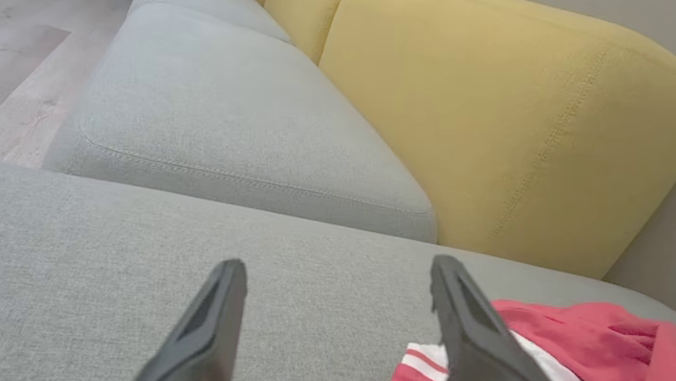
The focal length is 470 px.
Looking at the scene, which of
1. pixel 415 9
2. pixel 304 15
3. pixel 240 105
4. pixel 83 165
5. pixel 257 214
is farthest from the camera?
pixel 304 15

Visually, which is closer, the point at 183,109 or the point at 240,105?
the point at 183,109

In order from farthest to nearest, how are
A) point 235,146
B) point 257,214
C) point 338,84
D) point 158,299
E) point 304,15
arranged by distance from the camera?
point 304,15, point 338,84, point 235,146, point 257,214, point 158,299

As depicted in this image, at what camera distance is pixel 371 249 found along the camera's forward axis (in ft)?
1.512

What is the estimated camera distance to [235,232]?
0.397 metres

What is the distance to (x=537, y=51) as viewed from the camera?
2.373 feet

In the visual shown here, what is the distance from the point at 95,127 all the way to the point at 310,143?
0.965 feet

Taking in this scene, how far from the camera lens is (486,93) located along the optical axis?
787 mm

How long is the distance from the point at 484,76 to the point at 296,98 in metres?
0.342

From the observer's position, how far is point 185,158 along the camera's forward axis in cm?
58.7

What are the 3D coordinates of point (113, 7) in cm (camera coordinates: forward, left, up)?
(287.0, 134.2, 109.6)

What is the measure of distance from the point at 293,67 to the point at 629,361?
103.8 centimetres

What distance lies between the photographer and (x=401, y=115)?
1.025 metres

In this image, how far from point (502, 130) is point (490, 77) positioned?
4.37 inches

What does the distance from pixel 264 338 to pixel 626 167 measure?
646 millimetres

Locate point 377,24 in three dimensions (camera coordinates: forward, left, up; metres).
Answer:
(1.253, -0.102, 0.428)

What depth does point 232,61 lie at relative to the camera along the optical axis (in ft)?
3.236

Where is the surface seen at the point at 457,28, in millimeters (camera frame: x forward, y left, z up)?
(922, -229, 308)

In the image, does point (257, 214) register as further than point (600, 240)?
No

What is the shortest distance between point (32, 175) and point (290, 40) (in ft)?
5.016

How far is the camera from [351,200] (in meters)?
0.672

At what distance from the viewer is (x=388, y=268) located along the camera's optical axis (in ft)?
1.416
